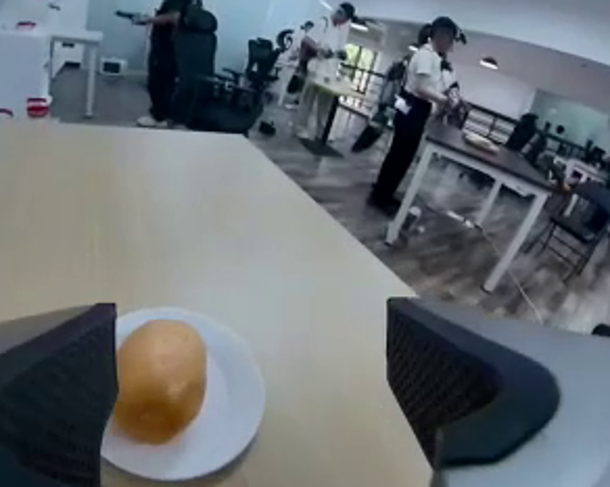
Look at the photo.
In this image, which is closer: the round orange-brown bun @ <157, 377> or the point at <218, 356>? The round orange-brown bun @ <157, 377>
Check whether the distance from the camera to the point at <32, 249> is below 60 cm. Yep
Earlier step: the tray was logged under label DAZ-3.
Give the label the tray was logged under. DAZ-3
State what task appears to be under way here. The gripper seems to be picking up or placing a round item on a plate.
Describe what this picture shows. A gripper's two dark textured jaws are open over a pale table with a round golden-brown item on a white plate, while several people stand at other tables in a large room behind.
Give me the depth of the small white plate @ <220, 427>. Around 22.1 cm
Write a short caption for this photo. A gripper reaches over a table in a busy workspace.
